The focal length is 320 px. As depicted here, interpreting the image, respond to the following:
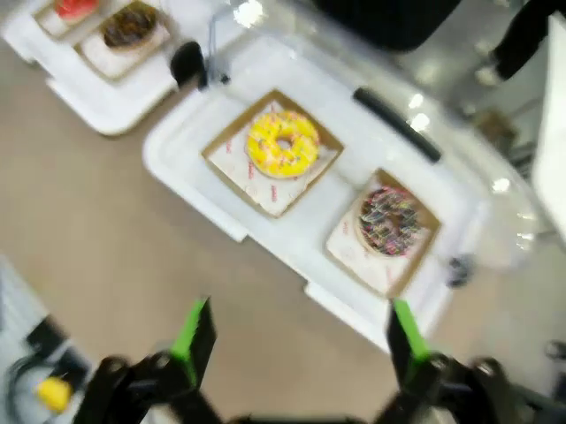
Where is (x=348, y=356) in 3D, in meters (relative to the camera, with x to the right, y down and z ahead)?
(0.089, 0.188, 0.406)

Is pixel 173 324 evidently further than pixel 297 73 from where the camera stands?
No

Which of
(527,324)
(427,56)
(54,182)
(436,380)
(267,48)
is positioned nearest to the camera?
(436,380)

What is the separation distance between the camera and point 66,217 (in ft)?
1.22

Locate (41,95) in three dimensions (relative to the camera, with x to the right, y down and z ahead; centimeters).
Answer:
(-39.9, -20.4, 38.9)

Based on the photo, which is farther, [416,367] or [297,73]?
[297,73]

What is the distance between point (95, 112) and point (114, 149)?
0.06m

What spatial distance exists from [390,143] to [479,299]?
0.986 feet

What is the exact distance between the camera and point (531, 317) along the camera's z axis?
4.262 feet

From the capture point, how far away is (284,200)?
419 mm

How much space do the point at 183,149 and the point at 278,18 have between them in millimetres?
216

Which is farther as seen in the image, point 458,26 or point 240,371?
point 458,26

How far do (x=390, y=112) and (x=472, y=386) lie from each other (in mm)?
219

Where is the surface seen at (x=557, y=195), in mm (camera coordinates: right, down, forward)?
(657, -58, 563)

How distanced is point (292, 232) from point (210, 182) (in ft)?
0.41

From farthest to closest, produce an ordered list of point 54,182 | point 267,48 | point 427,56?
point 427,56, point 267,48, point 54,182

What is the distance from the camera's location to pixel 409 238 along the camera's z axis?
40.4 cm

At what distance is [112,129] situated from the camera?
0.38 meters

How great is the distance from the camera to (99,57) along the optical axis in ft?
1.34

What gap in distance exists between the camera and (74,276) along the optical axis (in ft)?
1.19

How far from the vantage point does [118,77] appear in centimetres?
39.4

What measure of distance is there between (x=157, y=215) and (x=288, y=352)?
24.7 cm

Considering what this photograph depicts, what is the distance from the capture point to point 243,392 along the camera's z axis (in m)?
0.38
